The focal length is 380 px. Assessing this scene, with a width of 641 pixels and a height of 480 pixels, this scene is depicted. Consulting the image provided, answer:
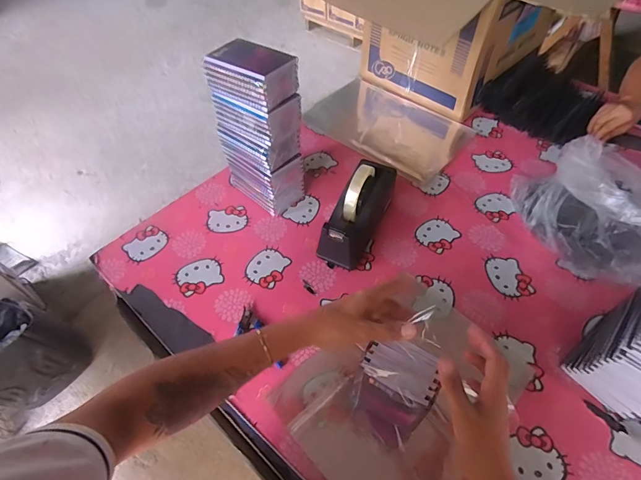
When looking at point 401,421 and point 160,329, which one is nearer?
point 401,421

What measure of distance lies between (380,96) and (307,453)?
0.96 m

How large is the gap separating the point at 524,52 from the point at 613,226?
64.6cm

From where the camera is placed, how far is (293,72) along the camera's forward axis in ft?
2.07

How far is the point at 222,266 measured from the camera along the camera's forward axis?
2.325ft

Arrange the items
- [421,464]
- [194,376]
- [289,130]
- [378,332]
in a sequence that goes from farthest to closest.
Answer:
[289,130] > [421,464] > [378,332] > [194,376]

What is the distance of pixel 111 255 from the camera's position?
0.73m

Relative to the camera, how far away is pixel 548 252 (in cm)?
71.2

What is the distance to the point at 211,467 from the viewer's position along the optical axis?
1.30 m

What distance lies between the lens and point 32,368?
1.29m

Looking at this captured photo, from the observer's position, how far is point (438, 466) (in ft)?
1.64

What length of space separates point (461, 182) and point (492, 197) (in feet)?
0.24

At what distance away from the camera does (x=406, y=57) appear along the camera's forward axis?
98.0cm

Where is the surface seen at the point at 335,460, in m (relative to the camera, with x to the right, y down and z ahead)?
(0.021, 0.300, 0.513)

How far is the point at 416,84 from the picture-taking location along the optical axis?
3.303 feet

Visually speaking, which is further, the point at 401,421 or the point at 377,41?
the point at 377,41

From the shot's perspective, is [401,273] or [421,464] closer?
[421,464]

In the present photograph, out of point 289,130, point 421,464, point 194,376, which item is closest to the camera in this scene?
point 194,376

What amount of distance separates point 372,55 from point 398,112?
0.18 meters

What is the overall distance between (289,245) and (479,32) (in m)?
0.60

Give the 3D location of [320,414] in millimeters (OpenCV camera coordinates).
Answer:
(0, 253, 546)

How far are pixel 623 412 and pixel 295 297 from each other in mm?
506

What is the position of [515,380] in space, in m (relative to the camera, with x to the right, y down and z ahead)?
(0.295, 0.213, 0.571)
